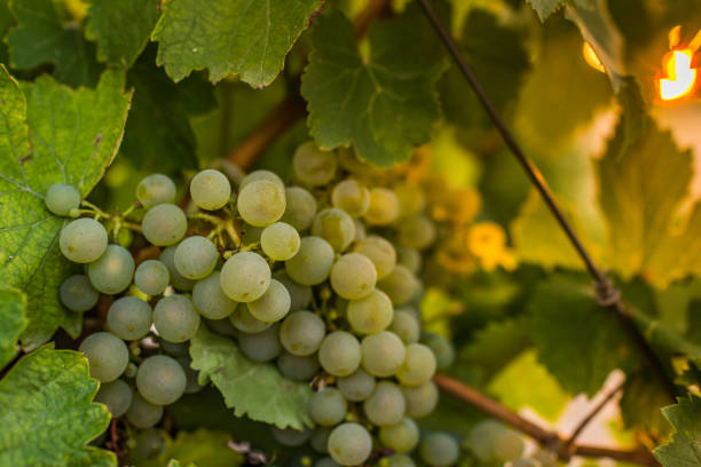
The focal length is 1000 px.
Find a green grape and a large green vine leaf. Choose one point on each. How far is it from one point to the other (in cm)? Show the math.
Green grape: pixel (105, 355), depth ≈ 27.6 cm
Large green vine leaf: pixel (250, 382), depth ≈ 29.8 cm
Offset in the image plane ≈ 3.9 cm
Depth offset = 29.8 - 27.6 = 2.2 cm
Distance = √(offset in the image plane² + depth offset²) = √(3.9² + 2.2²) = 4.5 cm
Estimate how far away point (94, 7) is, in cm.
31.5
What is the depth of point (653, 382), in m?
0.356
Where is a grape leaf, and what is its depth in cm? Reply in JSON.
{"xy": [371, 87], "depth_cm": 34.1}
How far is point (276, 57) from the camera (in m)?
0.290
